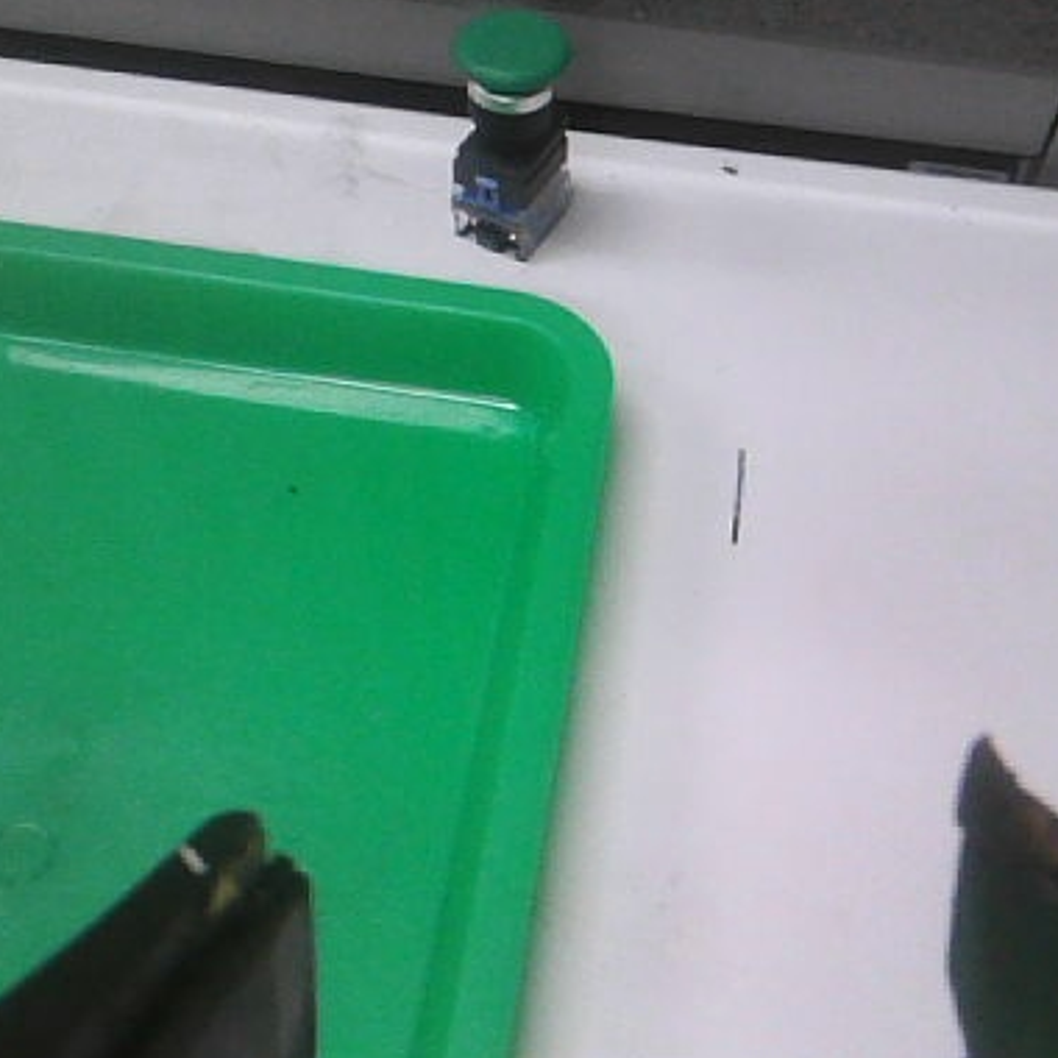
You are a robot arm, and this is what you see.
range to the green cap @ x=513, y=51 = 44.1 centimetres
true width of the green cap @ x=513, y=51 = 3.6 centimetres
